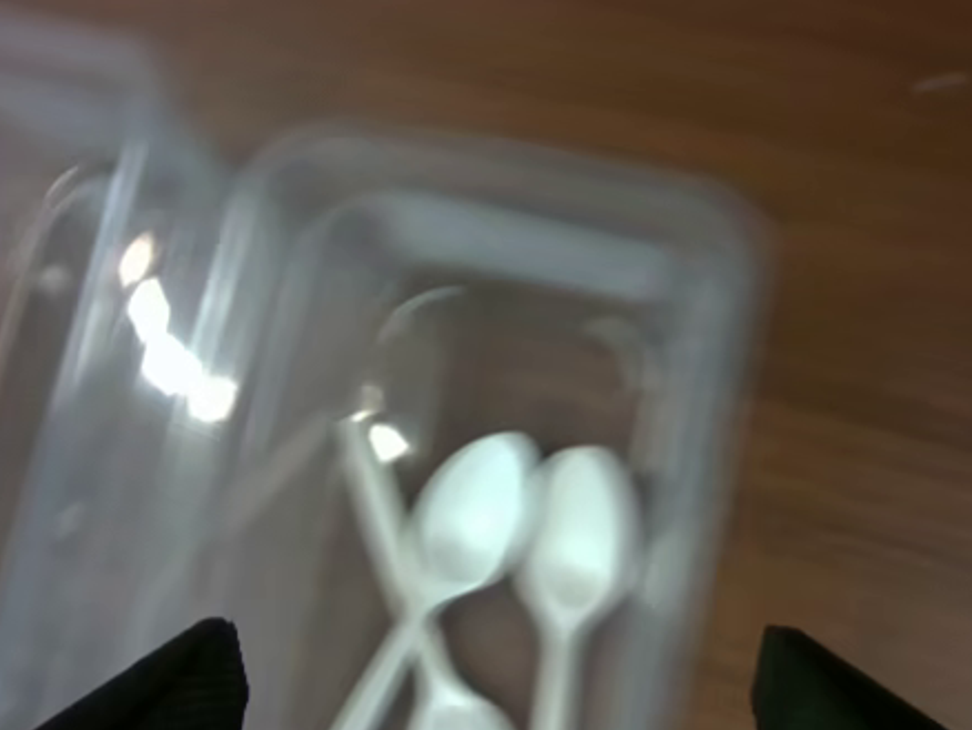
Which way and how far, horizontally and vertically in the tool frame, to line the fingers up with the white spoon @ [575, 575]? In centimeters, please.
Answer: right: 2.7; down: 9.6
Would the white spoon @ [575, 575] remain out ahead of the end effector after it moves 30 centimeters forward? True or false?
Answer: false
